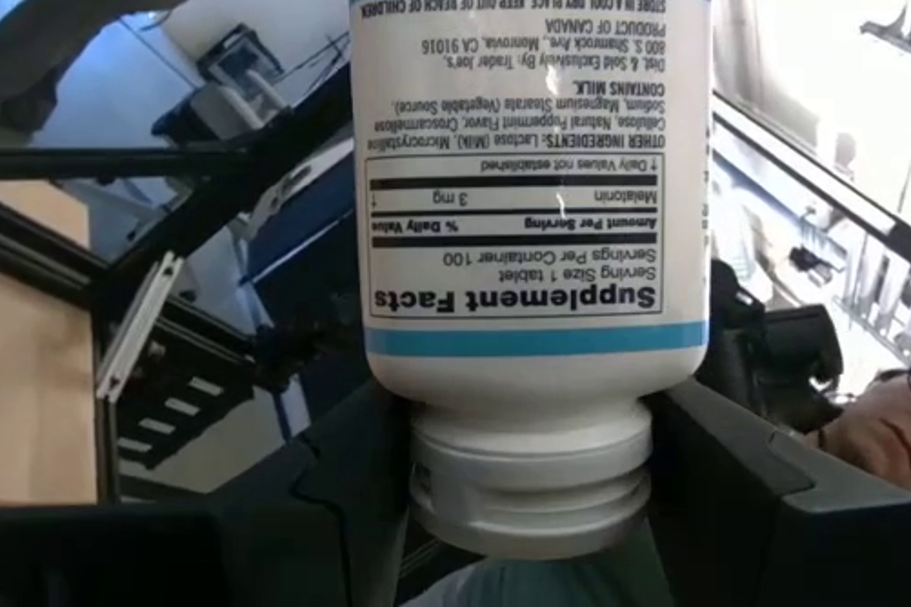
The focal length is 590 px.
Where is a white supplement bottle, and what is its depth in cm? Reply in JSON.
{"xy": [533, 51], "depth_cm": 7.4}
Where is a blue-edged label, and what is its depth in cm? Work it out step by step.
Pixel: (682, 335)
Edge pixels: (366, 343), (706, 337)
Span in pixels = sqrt((706 - 366)**2 + (343 - 337)**2) = 340 px
Physical span ~ 4.8 cm
Distance from the camera = focal length * physical span / span in pixels = 590 * 4.8 / 340 = 8.3 cm
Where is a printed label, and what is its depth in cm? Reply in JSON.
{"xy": [524, 117], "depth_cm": 7.5}
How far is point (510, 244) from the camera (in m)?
0.077
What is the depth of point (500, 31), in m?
0.074
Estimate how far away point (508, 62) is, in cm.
7.4
